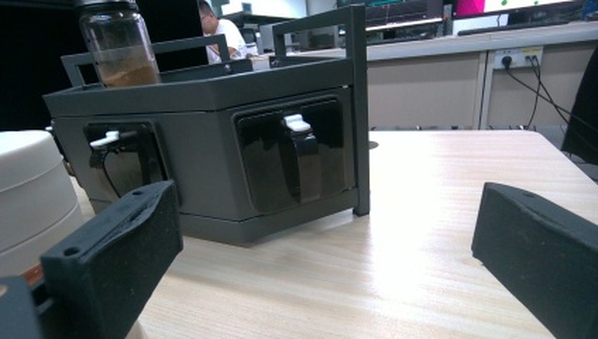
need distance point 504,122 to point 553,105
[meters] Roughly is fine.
That's roughly 0.22 m.
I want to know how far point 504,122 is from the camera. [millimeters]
1678 mm from the camera.
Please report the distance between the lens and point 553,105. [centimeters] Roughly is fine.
The camera is 155 cm from point 553,105.
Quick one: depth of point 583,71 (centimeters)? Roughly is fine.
About 150 cm from the camera.
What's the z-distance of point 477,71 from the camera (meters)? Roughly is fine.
Roughly 1.64 m from the viewpoint.
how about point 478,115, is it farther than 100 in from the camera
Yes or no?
no
